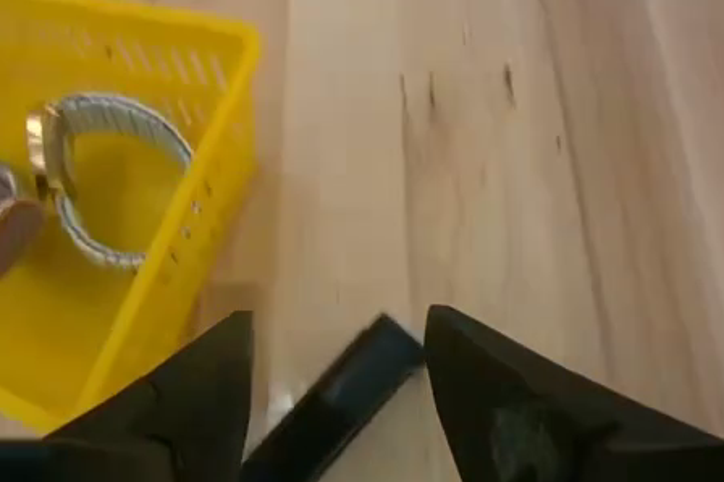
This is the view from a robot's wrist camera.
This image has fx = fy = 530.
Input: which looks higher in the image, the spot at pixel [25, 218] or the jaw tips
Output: the spot at pixel [25, 218]
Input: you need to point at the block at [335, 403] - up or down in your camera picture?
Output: down
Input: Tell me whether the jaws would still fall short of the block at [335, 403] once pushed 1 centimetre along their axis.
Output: yes
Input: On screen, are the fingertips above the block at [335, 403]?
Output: yes
